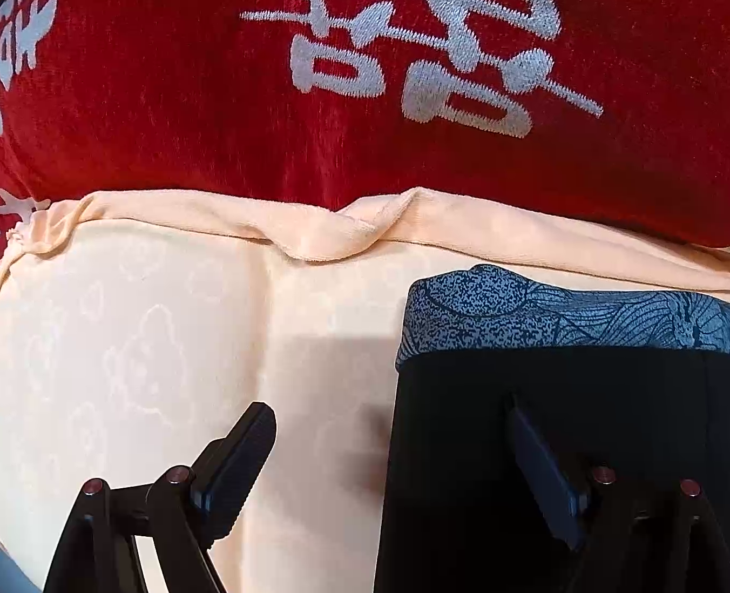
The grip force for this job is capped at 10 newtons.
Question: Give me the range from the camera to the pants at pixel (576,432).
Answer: 3.9 inches

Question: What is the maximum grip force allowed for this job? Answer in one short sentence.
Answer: The maximum grip force allowed is 10 newtons.

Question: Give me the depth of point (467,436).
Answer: 4.2 inches

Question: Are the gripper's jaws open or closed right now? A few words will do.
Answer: The jaws are open.

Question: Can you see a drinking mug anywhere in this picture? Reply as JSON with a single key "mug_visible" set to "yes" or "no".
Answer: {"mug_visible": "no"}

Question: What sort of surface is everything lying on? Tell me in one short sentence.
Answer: Everything is lying on a soft, cream-coloured padded fabric surface.

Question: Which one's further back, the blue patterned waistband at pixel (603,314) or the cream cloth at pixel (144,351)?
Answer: the cream cloth

